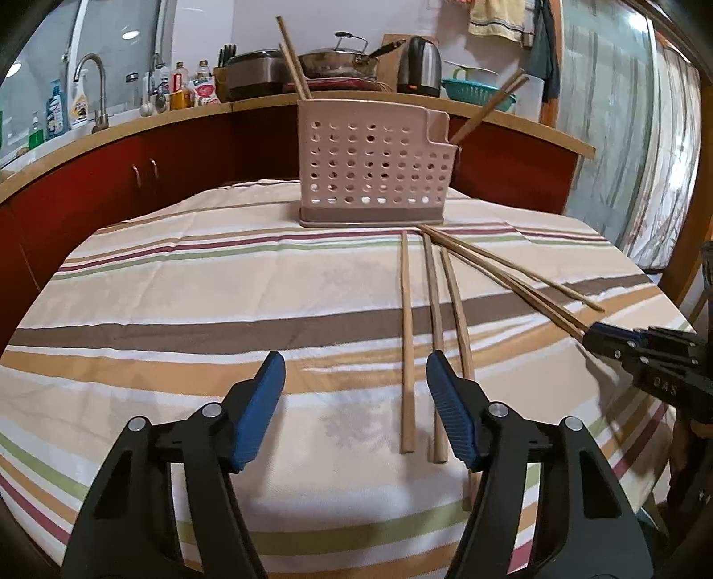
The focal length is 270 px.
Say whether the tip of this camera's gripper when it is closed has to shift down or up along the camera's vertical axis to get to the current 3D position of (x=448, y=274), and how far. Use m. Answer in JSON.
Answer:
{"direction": "up", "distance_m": 0.047}

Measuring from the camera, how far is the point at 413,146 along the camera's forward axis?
269mm

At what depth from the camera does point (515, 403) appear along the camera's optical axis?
0.461 feet

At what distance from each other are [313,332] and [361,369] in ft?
0.142

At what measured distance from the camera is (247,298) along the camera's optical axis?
0.207 meters

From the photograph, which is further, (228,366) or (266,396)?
(228,366)

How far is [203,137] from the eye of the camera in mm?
685

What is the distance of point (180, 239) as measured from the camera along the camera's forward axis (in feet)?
0.928

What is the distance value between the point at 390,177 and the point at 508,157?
1.669ft

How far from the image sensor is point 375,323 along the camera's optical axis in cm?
19.4

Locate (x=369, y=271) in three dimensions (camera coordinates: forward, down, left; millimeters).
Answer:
(245, -14, -11)

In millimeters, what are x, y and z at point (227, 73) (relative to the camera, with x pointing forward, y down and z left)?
(761, -865, 525)

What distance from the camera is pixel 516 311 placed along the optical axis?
21.0 cm

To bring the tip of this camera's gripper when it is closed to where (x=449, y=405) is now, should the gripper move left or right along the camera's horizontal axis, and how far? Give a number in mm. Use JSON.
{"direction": "right", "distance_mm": 31}

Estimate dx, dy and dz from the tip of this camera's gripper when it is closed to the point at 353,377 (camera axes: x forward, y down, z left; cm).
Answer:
(2.7, 1.8, 0.2)

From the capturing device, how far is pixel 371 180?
287 mm

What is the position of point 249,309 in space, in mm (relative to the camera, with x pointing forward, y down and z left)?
(197, 17, 81)

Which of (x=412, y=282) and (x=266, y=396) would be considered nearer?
(x=266, y=396)

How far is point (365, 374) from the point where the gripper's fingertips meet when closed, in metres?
0.034

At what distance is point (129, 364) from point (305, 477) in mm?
147

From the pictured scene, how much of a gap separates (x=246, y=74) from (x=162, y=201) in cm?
60.2

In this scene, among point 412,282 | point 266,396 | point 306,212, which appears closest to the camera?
point 266,396

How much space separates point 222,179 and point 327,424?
958 mm

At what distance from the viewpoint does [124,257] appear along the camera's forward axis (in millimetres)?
249

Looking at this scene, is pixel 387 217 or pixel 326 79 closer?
pixel 387 217

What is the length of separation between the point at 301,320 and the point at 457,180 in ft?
2.133

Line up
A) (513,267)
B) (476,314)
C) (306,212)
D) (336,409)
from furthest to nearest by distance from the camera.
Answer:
(306,212) → (513,267) → (476,314) → (336,409)
